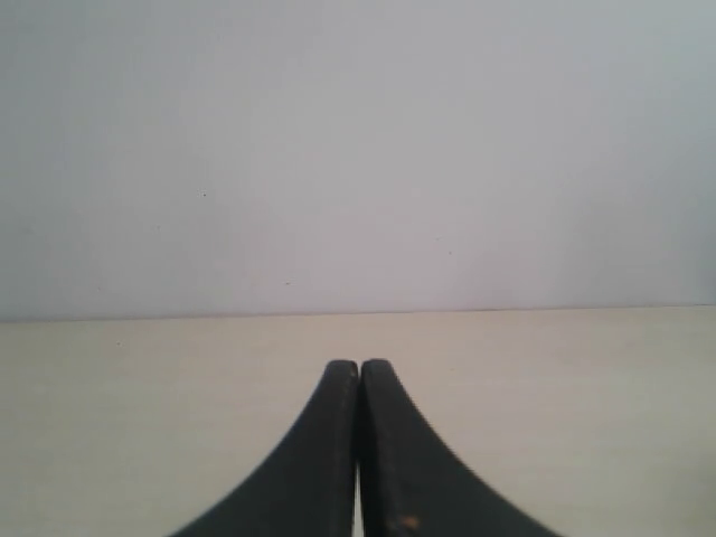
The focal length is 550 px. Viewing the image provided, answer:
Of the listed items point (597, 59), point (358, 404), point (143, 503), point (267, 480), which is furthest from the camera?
point (597, 59)

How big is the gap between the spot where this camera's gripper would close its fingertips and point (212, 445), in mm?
397

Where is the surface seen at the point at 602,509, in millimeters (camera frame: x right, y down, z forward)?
(173, 185, 392)

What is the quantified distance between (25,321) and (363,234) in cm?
46.0

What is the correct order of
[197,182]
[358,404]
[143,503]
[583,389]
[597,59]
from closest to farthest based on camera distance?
[358,404] → [143,503] → [583,389] → [597,59] → [197,182]

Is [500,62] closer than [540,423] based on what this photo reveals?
No

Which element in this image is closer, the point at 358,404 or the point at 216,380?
the point at 358,404

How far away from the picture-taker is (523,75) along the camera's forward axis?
608mm

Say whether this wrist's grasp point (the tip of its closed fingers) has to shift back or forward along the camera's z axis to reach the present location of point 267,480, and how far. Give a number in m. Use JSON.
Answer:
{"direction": "back", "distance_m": 0.048}

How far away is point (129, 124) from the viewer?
2.105 ft

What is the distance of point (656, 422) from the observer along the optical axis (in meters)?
0.48

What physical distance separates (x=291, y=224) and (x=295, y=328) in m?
0.13

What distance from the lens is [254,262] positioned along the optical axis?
2.287 feet

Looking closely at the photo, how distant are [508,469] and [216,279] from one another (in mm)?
426

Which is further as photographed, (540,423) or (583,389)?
(583,389)

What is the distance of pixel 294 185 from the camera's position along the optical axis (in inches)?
25.98

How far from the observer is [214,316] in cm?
72.5

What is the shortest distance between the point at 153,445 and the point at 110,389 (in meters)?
0.12

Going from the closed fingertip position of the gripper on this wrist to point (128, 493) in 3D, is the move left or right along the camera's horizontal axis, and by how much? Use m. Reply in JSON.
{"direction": "left", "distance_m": 0.172}

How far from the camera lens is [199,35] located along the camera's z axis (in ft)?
1.98

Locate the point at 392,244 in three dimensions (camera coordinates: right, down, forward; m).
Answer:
(0.044, -0.003, 0.682)

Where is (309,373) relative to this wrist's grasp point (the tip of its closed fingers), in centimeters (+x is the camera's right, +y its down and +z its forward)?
(-4.8, 10.0, 45.4)

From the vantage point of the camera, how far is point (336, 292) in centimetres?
70.8

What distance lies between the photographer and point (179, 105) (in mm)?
632

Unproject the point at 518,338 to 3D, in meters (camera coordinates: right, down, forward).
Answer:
(0.184, 0.104, 0.627)

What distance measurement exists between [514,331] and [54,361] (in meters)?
0.52

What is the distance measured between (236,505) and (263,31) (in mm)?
603
